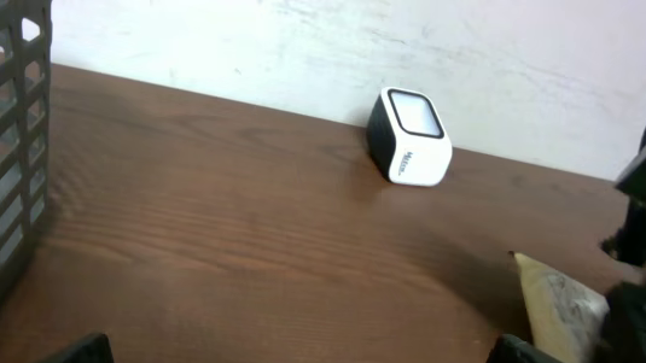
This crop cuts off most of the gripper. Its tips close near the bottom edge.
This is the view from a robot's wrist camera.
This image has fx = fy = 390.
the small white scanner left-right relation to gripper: right
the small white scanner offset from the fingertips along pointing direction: 40.4 centimeters
